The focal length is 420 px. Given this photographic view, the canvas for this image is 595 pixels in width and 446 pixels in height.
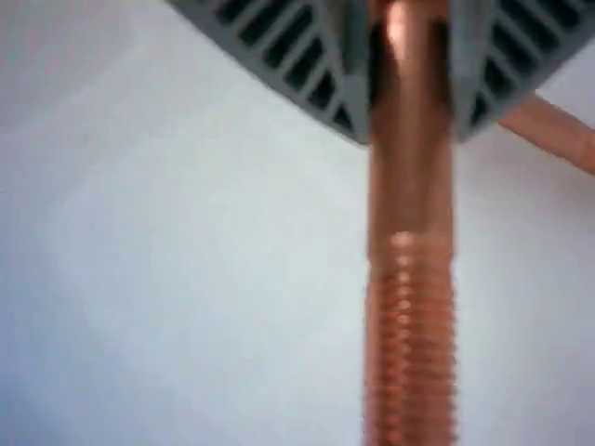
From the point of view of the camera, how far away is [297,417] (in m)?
0.248

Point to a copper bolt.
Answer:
(410, 278)

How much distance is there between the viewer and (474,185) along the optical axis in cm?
18.4

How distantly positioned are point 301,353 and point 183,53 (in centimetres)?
16.7

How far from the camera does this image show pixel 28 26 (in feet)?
0.713

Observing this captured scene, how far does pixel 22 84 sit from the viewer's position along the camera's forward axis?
0.230 meters

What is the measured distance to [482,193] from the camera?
184 mm

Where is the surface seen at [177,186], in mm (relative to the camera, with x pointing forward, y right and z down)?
(224, -64, -20)

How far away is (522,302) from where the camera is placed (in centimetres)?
19.3

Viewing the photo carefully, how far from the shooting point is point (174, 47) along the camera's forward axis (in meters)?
0.201

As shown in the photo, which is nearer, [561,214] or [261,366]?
[561,214]

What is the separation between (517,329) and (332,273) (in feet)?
0.295

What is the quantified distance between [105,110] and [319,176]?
4.67 inches

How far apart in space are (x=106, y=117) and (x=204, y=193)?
6.5 cm

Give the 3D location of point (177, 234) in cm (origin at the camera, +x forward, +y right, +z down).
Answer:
(23.3, -6.7, 0.6)

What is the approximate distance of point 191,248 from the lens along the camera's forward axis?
9.17 inches
